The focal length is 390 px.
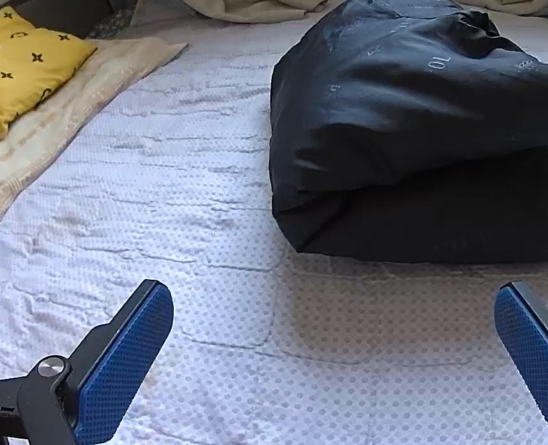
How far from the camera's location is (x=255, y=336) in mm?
271

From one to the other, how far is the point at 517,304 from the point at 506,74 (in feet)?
0.628

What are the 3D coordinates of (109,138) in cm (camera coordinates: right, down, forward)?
(-25.2, -11.9, 55.0)

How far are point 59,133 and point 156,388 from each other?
0.482 metres

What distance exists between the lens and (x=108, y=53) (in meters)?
0.742

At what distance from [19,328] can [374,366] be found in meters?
0.302

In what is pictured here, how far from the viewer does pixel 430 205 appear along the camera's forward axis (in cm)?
25.5

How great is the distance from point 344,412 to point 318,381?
0.092ft

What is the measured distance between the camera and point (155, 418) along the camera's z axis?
0.764 ft

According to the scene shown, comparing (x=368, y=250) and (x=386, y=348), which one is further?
(x=368, y=250)

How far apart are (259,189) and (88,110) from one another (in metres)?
0.405

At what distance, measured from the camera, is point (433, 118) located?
22.5 centimetres

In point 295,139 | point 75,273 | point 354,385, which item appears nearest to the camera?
point 354,385

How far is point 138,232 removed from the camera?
14.76 inches

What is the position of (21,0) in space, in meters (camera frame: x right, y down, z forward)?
(-0.689, -0.536, 0.743)

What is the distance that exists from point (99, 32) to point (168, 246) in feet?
3.185

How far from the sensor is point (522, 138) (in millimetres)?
221

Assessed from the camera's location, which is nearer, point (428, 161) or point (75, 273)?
point (428, 161)

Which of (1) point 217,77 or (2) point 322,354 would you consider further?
(1) point 217,77

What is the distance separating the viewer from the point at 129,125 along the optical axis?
0.573 meters

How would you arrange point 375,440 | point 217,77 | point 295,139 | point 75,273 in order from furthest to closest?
point 217,77
point 75,273
point 295,139
point 375,440

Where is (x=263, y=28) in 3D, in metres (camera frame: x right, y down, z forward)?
(-0.032, -0.421, 0.782)

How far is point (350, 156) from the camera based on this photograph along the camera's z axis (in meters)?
0.244
